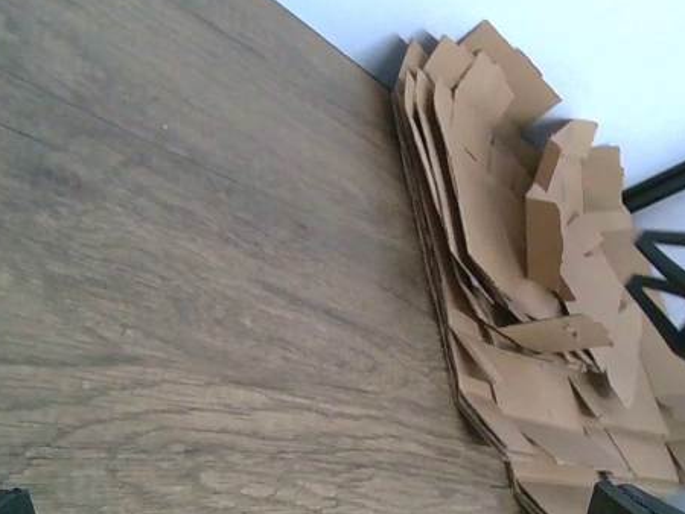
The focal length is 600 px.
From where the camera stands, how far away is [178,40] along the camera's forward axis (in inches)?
15.83

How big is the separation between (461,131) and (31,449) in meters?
0.543

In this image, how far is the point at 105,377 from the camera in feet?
0.820

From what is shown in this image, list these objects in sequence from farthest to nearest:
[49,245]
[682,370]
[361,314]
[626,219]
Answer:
[626,219]
[682,370]
[361,314]
[49,245]

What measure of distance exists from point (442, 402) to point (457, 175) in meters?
0.249

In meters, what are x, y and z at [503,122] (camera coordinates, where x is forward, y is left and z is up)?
(0.739, -0.191, 0.160)

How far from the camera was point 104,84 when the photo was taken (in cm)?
33.1

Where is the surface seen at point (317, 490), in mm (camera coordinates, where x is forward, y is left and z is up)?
(313, 13, -126)

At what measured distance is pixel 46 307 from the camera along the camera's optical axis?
24.4cm

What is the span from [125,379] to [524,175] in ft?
2.000

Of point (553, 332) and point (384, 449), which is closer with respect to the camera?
point (384, 449)

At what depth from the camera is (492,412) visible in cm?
46.7

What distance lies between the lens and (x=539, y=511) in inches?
17.68

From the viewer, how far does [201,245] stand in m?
0.331

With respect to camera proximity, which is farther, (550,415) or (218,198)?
(550,415)

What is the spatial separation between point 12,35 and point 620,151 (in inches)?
29.69

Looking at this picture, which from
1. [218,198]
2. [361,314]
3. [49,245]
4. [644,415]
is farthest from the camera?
[644,415]

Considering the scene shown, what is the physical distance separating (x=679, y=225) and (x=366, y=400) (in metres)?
0.715

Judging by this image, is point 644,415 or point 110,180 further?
point 644,415

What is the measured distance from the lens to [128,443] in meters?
0.244

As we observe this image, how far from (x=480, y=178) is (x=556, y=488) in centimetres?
32.4

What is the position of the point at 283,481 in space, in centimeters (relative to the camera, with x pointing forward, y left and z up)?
(29.8, 3.0, -11.6)

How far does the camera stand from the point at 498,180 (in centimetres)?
70.1
